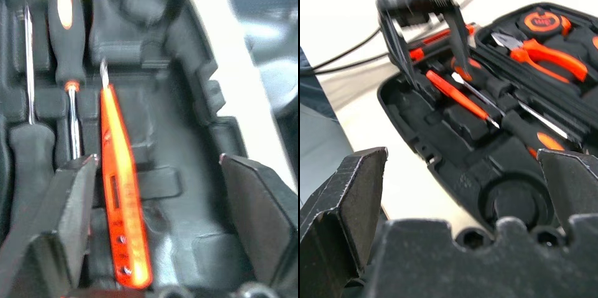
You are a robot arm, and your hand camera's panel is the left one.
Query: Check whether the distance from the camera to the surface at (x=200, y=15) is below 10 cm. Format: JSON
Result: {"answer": false}
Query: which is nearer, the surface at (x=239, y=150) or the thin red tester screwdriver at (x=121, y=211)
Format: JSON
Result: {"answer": "thin red tester screwdriver at (x=121, y=211)"}
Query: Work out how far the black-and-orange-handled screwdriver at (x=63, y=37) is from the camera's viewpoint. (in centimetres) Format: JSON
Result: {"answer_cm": 15.0}
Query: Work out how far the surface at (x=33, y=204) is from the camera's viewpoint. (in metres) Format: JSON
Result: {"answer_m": 0.066}
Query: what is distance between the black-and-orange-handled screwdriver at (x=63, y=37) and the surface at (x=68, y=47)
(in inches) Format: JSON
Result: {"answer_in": 0.3}
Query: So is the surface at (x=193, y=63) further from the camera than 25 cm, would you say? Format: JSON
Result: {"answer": false}
